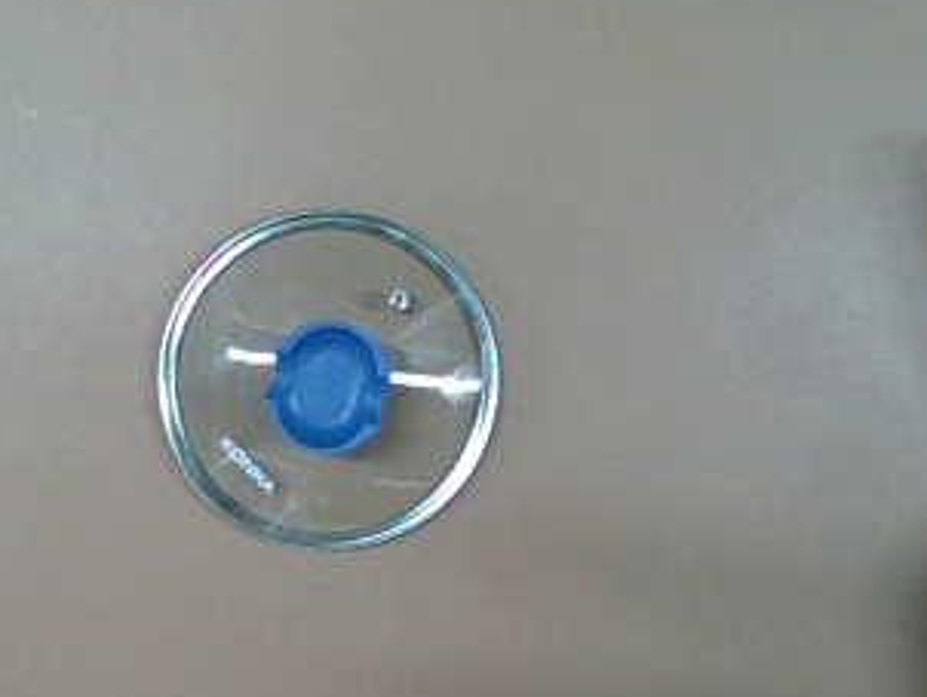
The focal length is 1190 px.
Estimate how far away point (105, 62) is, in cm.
59.0
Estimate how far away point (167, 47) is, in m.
0.589
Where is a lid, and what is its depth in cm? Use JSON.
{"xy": [326, 351], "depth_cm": 55.5}
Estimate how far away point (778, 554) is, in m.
0.621
